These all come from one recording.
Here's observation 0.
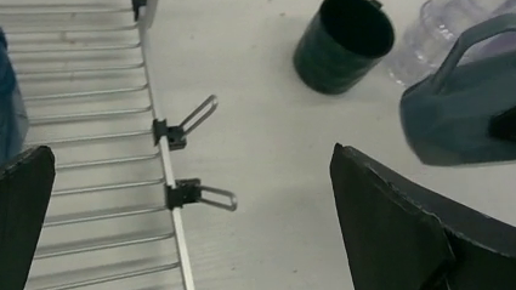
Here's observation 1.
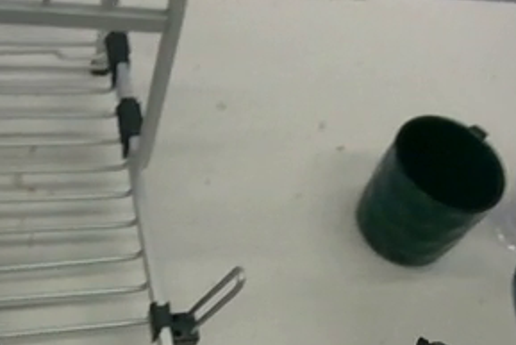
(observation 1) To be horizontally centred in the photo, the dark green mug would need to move left.
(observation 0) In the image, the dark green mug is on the right.
